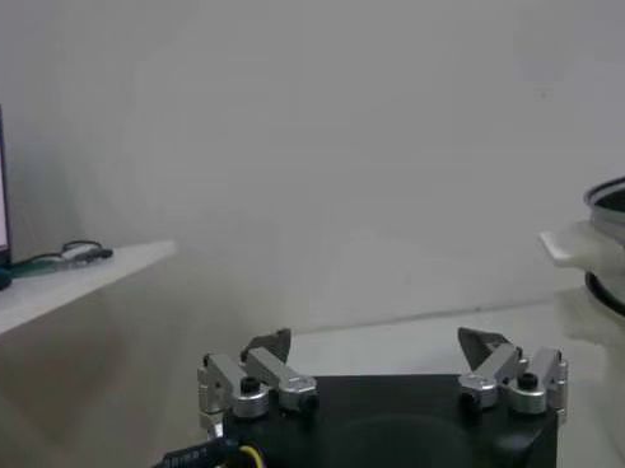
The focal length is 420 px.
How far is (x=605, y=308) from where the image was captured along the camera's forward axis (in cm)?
28.6

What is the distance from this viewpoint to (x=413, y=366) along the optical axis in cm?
54.4

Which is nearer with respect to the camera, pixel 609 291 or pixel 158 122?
pixel 609 291

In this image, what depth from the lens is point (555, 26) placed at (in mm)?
557

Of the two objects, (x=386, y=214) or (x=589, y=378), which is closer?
(x=589, y=378)

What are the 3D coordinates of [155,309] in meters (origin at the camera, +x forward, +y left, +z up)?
(0.790, 0.283, -0.138)

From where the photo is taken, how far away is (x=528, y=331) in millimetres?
564

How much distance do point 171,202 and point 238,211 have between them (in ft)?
0.396

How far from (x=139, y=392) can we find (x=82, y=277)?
0.450 meters

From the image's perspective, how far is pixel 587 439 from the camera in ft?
1.169

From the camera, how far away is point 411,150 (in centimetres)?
63.8

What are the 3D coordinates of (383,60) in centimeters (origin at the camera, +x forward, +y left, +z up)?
(61.9, -10.8, 25.9)

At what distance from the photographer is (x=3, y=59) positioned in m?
0.755

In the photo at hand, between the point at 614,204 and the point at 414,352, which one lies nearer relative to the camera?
the point at 614,204

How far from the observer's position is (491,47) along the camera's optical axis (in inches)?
22.91

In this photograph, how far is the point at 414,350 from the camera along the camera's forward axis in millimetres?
589

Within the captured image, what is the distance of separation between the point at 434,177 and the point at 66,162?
0.631 meters

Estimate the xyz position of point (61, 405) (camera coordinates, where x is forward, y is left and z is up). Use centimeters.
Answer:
(87.7, 49.7, -34.2)

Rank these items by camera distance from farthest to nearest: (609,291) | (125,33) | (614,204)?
(125,33) → (614,204) → (609,291)

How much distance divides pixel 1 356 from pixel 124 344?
26.8 centimetres

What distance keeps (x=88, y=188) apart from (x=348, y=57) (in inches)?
19.75

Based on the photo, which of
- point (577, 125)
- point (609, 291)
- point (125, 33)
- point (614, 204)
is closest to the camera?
point (609, 291)

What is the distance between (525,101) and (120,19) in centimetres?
64.2
